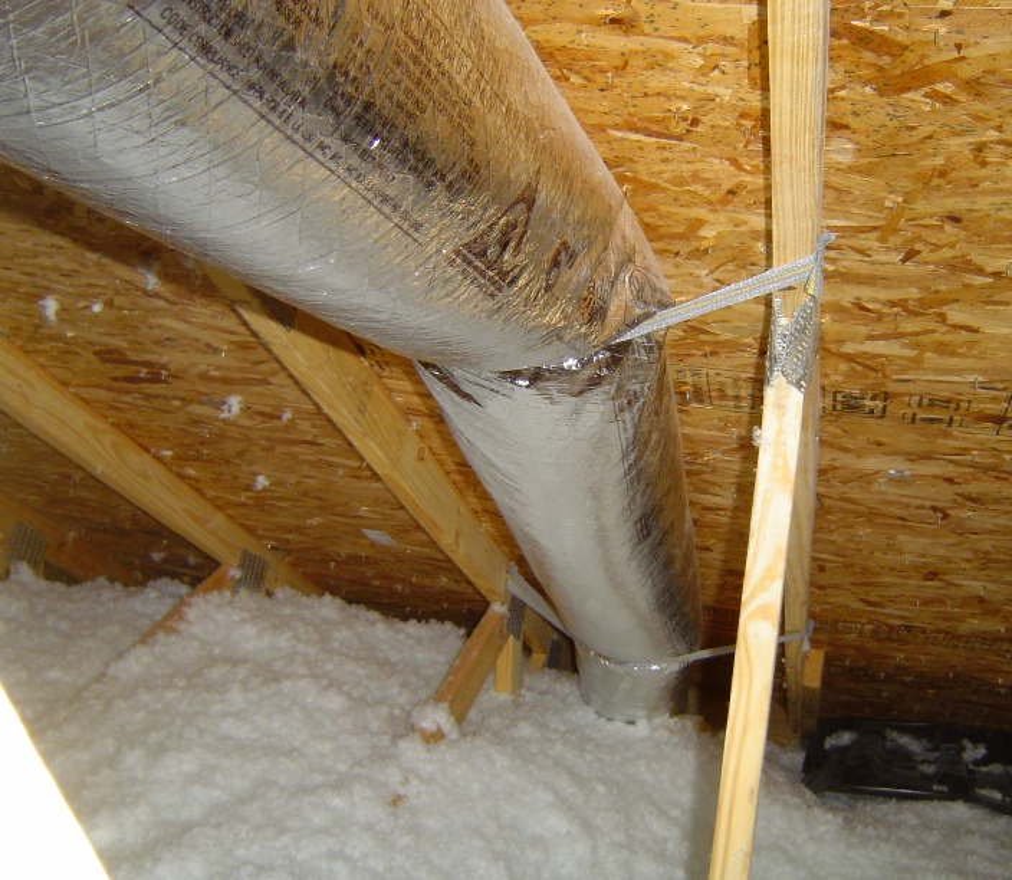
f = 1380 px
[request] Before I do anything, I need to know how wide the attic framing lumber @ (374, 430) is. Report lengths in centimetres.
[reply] I'd estimate 10.0 cm.
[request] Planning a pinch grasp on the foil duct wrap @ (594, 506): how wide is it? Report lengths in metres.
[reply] About 0.258 m across.
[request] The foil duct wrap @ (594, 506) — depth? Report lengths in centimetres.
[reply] Approximately 196.9 cm.
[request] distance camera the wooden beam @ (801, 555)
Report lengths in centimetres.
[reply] 244.6 cm, roughly.
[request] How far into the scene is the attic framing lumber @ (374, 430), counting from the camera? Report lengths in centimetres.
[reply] Somewhere near 240.0 cm.
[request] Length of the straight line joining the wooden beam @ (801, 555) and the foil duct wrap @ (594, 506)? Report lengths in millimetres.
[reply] Roughly 631 mm.
